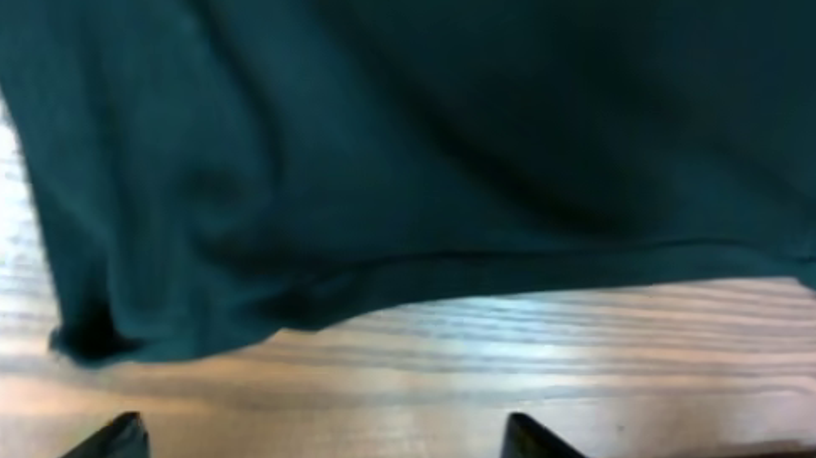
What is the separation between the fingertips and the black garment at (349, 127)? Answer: 11.2 cm
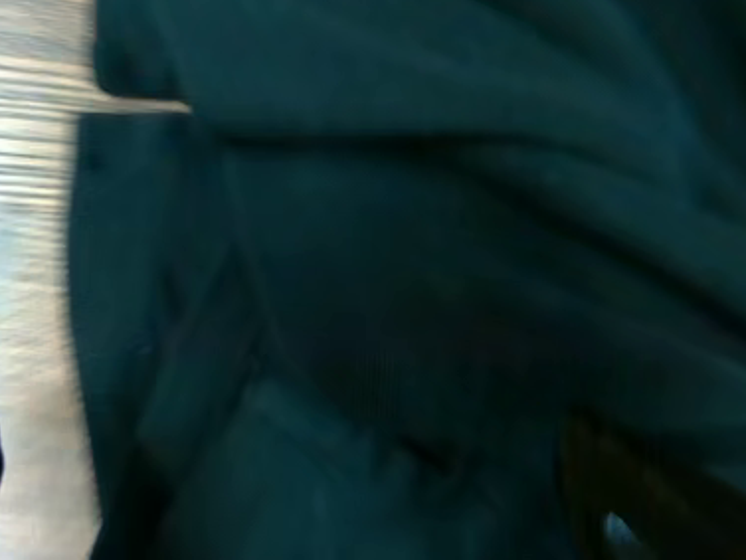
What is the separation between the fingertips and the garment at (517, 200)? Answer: 9.7 cm
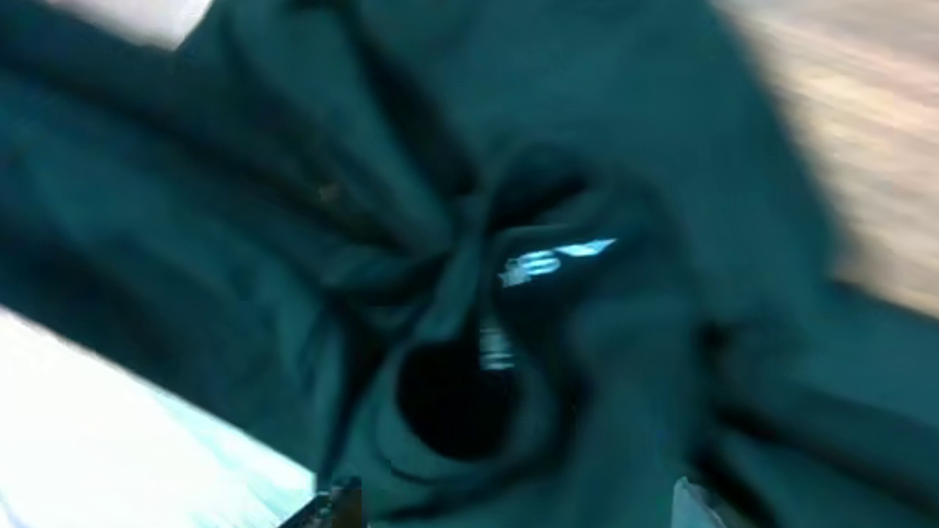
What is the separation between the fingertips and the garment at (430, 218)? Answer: 15.5 cm
